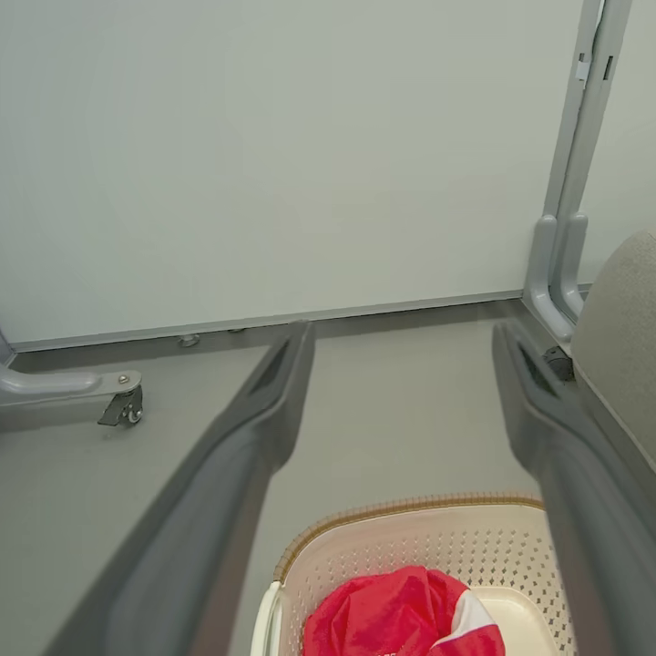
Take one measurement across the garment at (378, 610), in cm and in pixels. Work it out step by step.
Actual size ≈ 16.2 cm
Edge pixels: (315, 610), (486, 610)
Size in pixels = 486 - 315 = 171 px
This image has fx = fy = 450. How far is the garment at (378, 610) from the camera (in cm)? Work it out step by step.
Distance = focal length × actual size / size in pixels = 450 × 16.2 / 171 = 42.6 cm
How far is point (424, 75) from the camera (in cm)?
64.3
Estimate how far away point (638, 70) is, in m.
0.70
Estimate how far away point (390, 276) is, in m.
0.81
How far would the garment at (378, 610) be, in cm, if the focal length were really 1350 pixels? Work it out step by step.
Distance = focal length × actual size / size in pixels = 1350 × 16.2 / 171 = 127.9 cm
